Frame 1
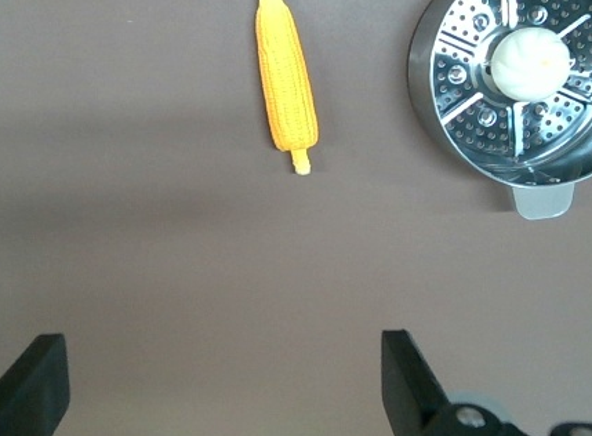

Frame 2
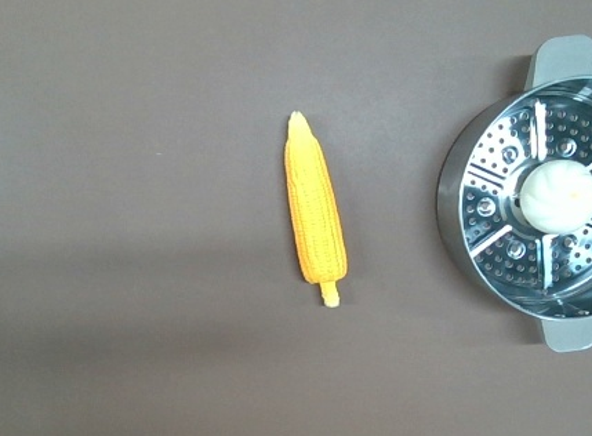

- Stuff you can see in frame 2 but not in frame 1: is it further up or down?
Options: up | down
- up
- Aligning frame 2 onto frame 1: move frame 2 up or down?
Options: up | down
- up
